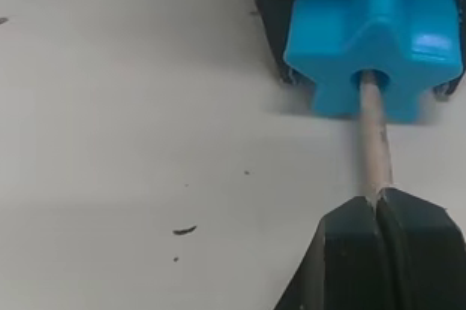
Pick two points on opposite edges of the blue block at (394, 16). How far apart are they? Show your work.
True size ≈ 3.3 cm
Edge pixels: (292, 7), (459, 23)
Apparent size = √((459 − 292)² + (23 − 7)²) = 168 px
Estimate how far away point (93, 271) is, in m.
0.11
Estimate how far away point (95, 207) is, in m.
0.12
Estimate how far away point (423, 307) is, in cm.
6.4
